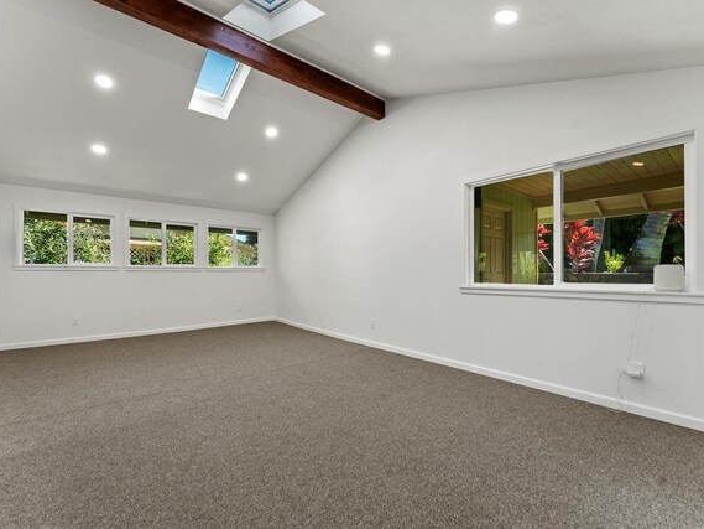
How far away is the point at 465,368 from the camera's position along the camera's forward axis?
3872 millimetres

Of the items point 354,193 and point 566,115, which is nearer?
point 566,115

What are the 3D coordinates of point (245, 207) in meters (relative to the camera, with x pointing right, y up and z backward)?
(-2.12, 1.13, -6.97)

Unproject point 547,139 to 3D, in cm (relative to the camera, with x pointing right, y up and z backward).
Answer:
(179, 115, -332)

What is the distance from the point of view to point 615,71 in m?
2.85

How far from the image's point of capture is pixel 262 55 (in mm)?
3565

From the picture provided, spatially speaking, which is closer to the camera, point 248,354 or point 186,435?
point 186,435

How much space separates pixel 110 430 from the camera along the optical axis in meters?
2.42

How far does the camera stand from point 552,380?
3235 millimetres

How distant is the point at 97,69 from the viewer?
3.51 m

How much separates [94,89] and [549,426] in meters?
5.27

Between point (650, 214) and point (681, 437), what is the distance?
5.32 ft

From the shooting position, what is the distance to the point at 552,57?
2.83m

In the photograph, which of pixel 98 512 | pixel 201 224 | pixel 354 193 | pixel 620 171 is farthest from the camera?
pixel 201 224

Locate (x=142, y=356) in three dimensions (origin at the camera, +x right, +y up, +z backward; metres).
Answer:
(-2.69, -1.18, -4.46)

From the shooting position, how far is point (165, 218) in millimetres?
6193

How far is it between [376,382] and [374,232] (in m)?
2.20

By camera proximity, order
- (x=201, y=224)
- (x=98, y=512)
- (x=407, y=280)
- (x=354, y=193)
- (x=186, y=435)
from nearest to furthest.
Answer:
(x=98, y=512), (x=186, y=435), (x=407, y=280), (x=354, y=193), (x=201, y=224)

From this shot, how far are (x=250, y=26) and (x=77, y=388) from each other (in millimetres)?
3779

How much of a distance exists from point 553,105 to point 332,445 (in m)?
3.39

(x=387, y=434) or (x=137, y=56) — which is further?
(x=137, y=56)

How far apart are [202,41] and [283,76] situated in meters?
0.83

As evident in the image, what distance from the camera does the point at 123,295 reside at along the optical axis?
18.6 ft
